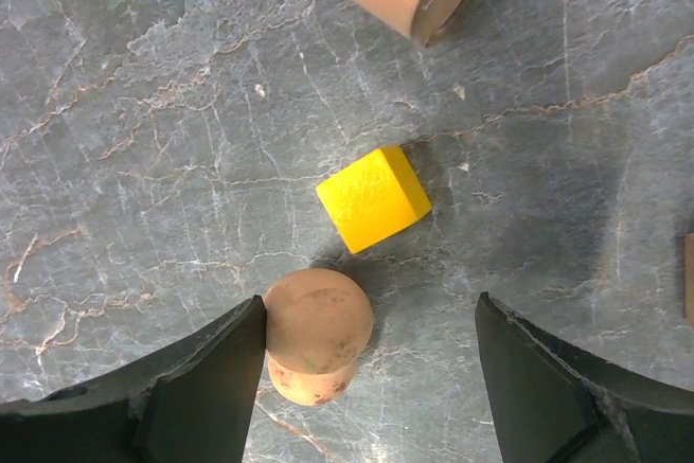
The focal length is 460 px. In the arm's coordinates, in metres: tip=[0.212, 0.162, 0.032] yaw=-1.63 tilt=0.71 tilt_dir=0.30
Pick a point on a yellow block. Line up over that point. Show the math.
Yellow block: pixel (375, 198)
Going straight down, the gripper lands at: (391, 285)
Offset right in the image ≈ 0.002 m
Offset up in the image ≈ 0.035 m
Image right, in the arm's axes = (cos(yaw), sin(yaw)) = (cos(-1.63), sin(-1.63)) = (-0.059, -0.998)
Image up, in the arm's axes = (-sin(yaw), cos(yaw)) = (0.998, -0.059)
Move = offset right × image right + offset up × image up = 0.002 × (-0.059, -0.998) + 0.035 × (0.998, -0.059) = (0.035, -0.004) m
New position = tip + move = (0.212, 0.162) + (0.035, -0.004) = (0.247, 0.158) m
Distance to move = √(0.035² + (-0.004)²) = 0.035 m
Lined up before the move (within 0.02 m)? 0.035 ≥ 0.02, so no
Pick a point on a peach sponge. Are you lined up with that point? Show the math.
Peach sponge: pixel (318, 331)
Going straight down, the gripper lands at: (391, 285)
Offset right in the image ≈ -0.016 m
Offset up in the image ≈ -0.007 m
Image right, in the arm's axes = (cos(yaw), sin(yaw)) = (cos(-1.63), sin(-1.63)) = (-0.059, -0.998)
Image up, in the arm's axes = (-sin(yaw), cos(yaw)) = (0.998, -0.059)
Move = offset right × image right + offset up × image up = -0.016 × (-0.059, -0.998) + (-0.007) × (0.998, -0.059) = (-0.006, 0.016) m
New position = tip + move = (0.212, 0.162) + (-0.006, 0.016) = (0.206, 0.178) m
Distance to move = √((-0.006)² + 0.016²) = 0.017 m
Lined up (within 0.02 m)? 0.017 < 0.02, so yes
